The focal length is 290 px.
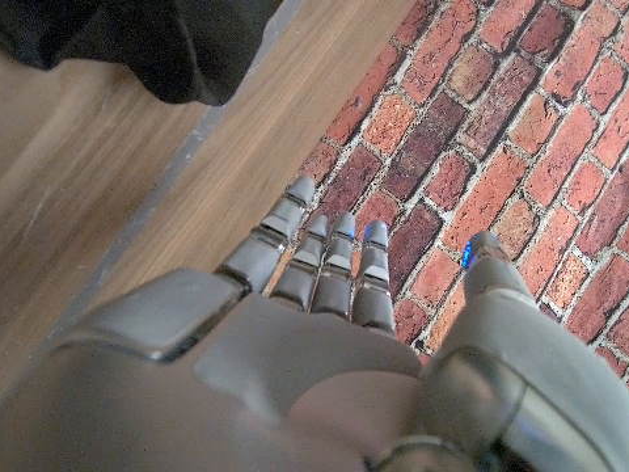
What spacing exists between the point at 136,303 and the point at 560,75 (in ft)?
2.15

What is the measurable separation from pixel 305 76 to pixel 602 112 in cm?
52.9

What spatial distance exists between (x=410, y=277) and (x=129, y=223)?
0.39 metres

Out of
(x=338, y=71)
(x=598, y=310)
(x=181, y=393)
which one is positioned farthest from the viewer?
(x=598, y=310)

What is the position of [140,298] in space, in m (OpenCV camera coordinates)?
(-0.037, 0.013, 0.070)

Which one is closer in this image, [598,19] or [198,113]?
[198,113]

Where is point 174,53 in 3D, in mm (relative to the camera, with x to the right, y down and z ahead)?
(-54, -68, 130)

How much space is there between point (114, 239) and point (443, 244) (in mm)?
436

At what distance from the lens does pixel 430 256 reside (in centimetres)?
47.5

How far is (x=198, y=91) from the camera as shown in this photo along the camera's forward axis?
14.0cm

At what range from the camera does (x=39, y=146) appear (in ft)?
0.49

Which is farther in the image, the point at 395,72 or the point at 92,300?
the point at 395,72

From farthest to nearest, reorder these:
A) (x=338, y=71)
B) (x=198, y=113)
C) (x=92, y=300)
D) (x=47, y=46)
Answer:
(x=338, y=71) > (x=92, y=300) > (x=198, y=113) > (x=47, y=46)

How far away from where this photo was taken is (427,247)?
47.5cm

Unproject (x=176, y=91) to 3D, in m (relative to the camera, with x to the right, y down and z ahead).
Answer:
(-0.059, -0.058, 0.141)

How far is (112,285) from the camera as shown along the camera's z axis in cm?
25.4

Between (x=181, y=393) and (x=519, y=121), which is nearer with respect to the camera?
(x=181, y=393)

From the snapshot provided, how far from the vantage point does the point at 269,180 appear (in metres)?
0.40

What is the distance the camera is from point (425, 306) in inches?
18.72

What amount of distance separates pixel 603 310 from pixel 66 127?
0.71 metres

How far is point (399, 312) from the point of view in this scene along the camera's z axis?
0.48 m

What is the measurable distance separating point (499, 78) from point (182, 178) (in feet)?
1.70

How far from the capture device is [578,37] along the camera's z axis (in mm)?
448
